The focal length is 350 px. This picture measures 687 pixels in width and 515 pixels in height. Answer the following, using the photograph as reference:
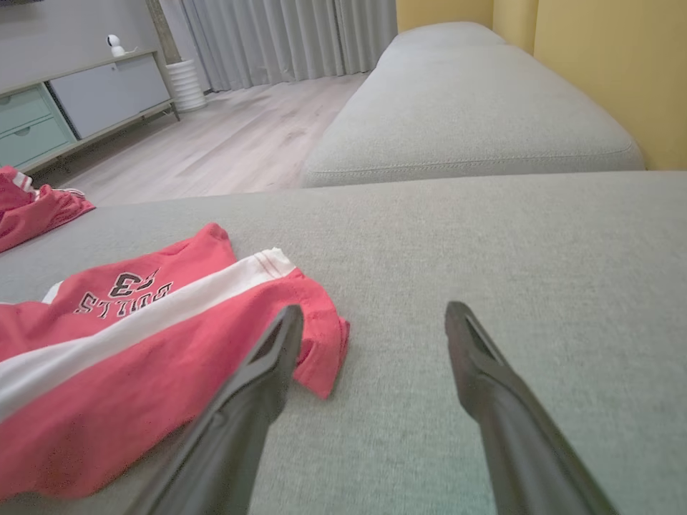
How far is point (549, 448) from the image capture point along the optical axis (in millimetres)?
57

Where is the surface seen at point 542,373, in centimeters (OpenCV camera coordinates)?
(10.2, 5.9, 16.9)

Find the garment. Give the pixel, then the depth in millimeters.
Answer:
(124, 357), 175 millimeters

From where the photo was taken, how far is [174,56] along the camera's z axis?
312.2 centimetres

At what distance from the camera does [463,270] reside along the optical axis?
0.240 meters

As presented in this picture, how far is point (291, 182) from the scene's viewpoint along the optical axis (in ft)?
4.852

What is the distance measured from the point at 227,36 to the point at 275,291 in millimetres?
4085

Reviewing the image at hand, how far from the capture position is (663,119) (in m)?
0.476

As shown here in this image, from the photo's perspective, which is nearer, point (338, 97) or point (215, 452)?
point (215, 452)

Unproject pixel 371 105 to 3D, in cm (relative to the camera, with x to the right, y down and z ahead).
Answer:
(5.9, -31.9, 76.7)

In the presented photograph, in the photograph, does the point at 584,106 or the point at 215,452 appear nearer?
the point at 215,452

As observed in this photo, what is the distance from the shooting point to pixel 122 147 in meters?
2.521

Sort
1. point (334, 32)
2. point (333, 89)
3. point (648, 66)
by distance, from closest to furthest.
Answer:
1. point (648, 66)
2. point (333, 89)
3. point (334, 32)

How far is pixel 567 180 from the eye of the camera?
34.5 cm

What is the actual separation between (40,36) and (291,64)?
6.350ft

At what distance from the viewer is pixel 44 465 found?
0.156 meters

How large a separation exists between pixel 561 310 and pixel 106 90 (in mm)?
2813

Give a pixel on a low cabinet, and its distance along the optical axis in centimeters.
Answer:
[54,107], 198.7 centimeters

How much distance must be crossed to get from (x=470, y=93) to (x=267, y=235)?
571 millimetres

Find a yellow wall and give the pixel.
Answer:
[662, 79]
